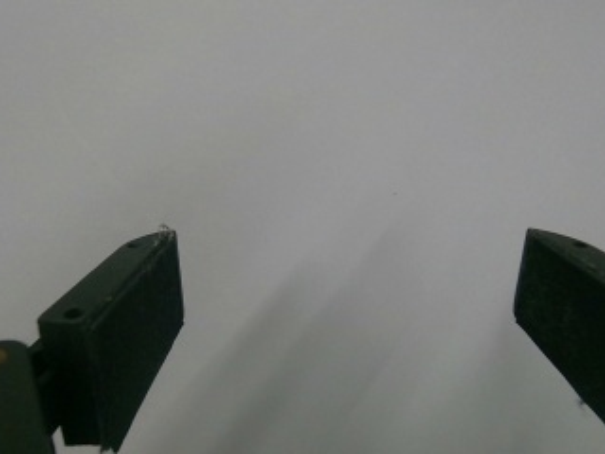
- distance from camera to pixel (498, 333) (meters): 0.135
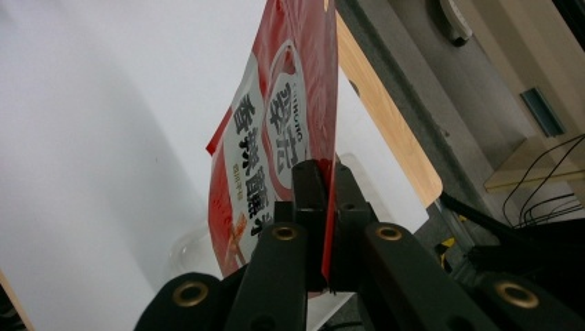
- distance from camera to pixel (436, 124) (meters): 1.481
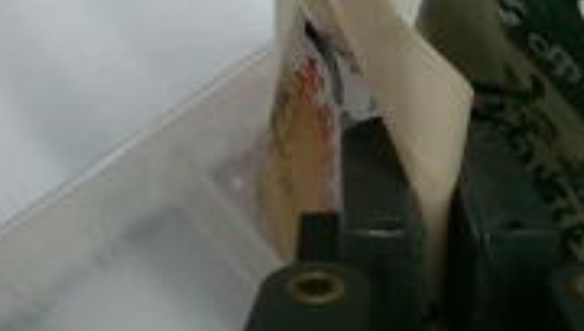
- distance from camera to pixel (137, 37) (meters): 0.237
